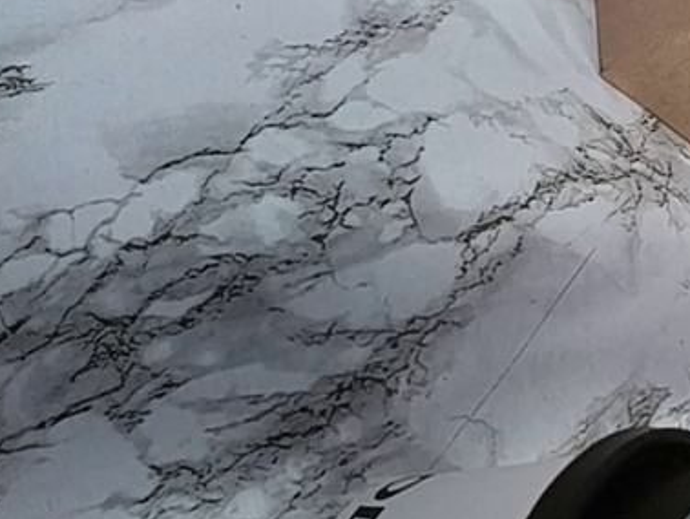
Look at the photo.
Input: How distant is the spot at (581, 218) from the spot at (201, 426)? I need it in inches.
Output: Just about 7.8 in.
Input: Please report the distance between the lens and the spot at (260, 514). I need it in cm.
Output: Roughly 17.5 cm.
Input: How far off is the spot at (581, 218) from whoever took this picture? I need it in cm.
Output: The depth is 27.7 cm.
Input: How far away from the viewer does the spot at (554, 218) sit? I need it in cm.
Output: About 26.7 cm from the camera.
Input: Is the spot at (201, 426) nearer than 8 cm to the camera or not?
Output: no
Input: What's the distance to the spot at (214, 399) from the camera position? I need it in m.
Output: Roughly 0.180 m.
